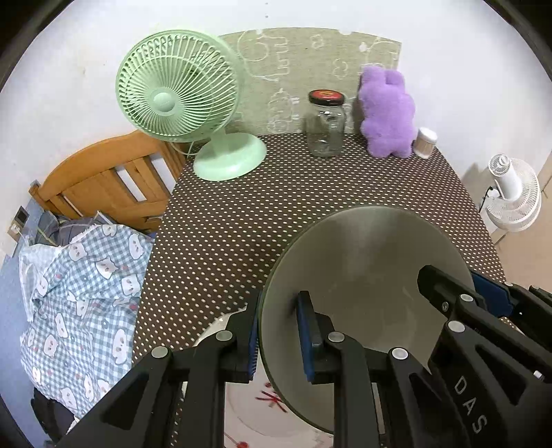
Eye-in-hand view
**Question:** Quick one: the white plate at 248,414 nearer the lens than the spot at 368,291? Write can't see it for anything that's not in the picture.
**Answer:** No

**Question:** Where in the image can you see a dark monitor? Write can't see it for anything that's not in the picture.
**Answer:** can't see it

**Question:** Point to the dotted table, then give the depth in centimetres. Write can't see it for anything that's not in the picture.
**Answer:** 241,214, 35.9 centimeters

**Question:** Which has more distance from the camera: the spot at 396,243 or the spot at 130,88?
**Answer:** The spot at 130,88

